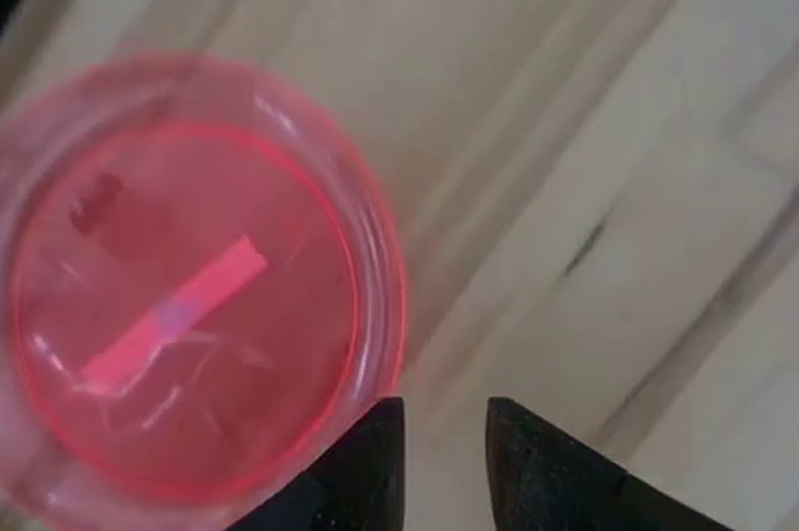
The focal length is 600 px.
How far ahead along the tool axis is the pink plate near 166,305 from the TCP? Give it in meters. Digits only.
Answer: 0.087
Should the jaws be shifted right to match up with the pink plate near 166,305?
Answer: no
